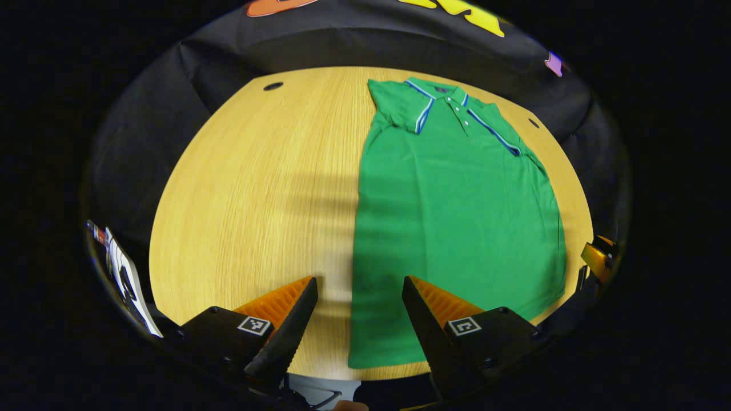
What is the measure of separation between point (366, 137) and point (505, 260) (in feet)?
0.870

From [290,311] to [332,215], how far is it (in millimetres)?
121

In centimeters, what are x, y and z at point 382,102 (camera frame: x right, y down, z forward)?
(3.4, -22.3, 27.9)

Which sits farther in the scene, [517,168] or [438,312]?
[517,168]

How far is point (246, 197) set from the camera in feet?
0.632

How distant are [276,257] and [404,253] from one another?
0.131 m

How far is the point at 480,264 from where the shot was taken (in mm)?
170

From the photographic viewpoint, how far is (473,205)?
20.0 cm

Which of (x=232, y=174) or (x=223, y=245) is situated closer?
(x=223, y=245)

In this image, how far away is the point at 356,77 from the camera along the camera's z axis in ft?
1.154

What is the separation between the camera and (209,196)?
7.45 inches

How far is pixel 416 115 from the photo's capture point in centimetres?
25.6

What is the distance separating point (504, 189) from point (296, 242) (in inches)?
11.43

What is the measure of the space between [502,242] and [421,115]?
254mm

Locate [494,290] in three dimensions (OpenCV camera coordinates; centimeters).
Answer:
(15.5, 10.9, 15.6)

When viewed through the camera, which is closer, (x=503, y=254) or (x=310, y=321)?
(x=310, y=321)

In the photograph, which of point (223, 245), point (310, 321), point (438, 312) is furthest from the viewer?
point (223, 245)

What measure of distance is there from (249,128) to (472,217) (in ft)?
1.279

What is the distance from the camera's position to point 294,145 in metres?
0.232

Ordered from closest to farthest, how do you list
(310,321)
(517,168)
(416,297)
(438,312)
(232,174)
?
(438,312), (416,297), (310,321), (232,174), (517,168)

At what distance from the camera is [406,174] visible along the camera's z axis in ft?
0.702

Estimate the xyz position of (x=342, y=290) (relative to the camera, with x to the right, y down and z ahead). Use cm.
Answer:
(-2.1, 8.9, 16.1)

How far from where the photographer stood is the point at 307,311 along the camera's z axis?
0.369 feet
